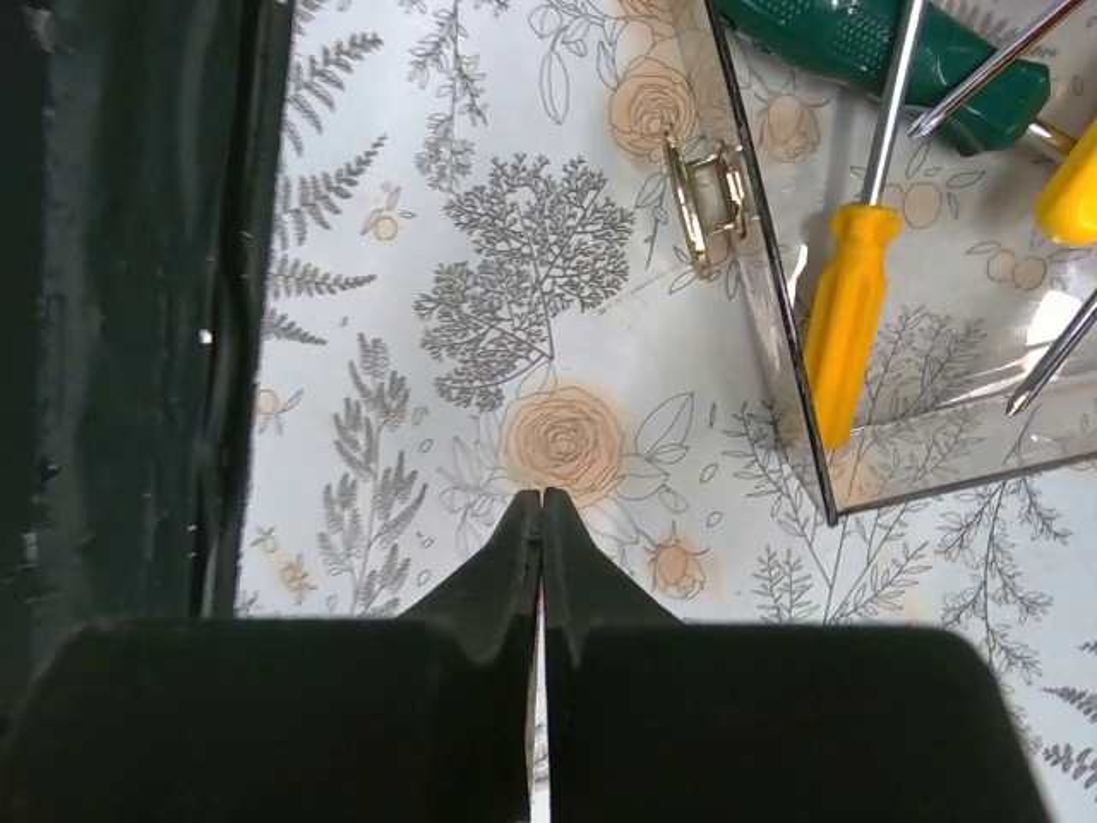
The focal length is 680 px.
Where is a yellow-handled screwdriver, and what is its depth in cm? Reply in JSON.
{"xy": [866, 227], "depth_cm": 17.2}
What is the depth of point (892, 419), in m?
0.206
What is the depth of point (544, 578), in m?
0.094
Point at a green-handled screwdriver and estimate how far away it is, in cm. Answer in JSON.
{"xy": [840, 42], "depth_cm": 16.3}
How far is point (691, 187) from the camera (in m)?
0.195
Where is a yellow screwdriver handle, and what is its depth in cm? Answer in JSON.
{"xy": [1068, 201], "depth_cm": 16.0}
